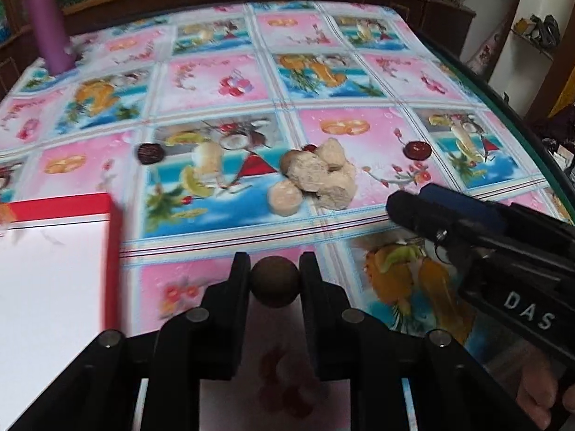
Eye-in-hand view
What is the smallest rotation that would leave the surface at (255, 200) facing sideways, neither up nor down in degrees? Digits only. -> 90
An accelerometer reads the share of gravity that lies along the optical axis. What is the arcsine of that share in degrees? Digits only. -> 56
